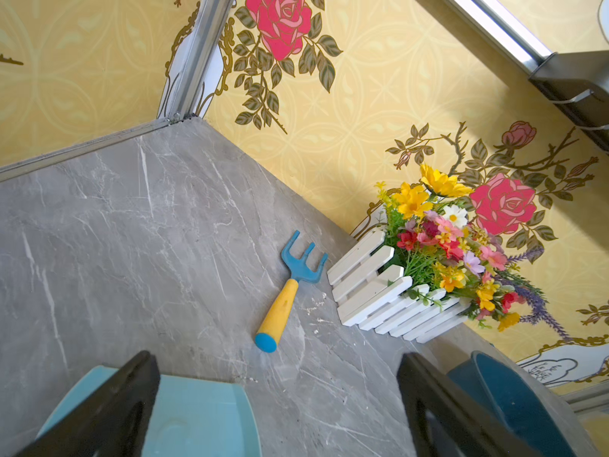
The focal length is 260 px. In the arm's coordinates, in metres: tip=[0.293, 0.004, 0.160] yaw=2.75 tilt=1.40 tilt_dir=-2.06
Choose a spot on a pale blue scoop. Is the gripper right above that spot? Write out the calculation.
Pale blue scoop: pixel (199, 415)
Where the gripper would land: below the picture
Gap right in the picture ≈ 0.022 m
Gap up in the picture ≈ 0.028 m
Picture right, in the arm's axes = (cos(yaw), sin(yaw)) = (cos(2.75), sin(2.75)) = (-0.924, 0.382)
Picture up, in the arm's axes = (-sin(yaw), cos(yaw)) = (-0.382, -0.924)
Move = gap right · picture right + gap up · picture up = 0.022 · (-0.924, 0.382) + 0.028 · (-0.382, -0.924) = (-0.031, -0.017) m
Target = tip + move = (0.293, 0.004) + (-0.031, -0.017) = (0.262, -0.013) m
Length of the move = √((-0.031)² + (-0.017)²) = 0.035 m
Lined up (within 0.02 m)? 0.035 ≥ 0.02, so no
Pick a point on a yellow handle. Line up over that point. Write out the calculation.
Yellow handle: pixel (286, 292)
Where the gripper would land: below the picture
Gap right in the picture ≈ 0.100 m
Gap up in the picture ≈ 0.160 m
Picture right, in the arm's axes = (cos(yaw), sin(yaw)) = (cos(2.75), sin(2.75)) = (-0.924, 0.382)
Picture up, in the arm's axes = (-sin(yaw), cos(yaw)) = (-0.382, -0.924)
Move = gap right · picture right + gap up · picture up = 0.100 · (-0.924, 0.382) + 0.160 · (-0.382, -0.924) = (-0.154, -0.110) m
Target = tip + move = (0.293, 0.004) + (-0.154, -0.110) = (0.139, -0.106) m
Length of the move = √((-0.154)² + (-0.110)²) = 0.189 m
Already lined up (within 0.02 m)? 0.189 ≥ 0.02, so no
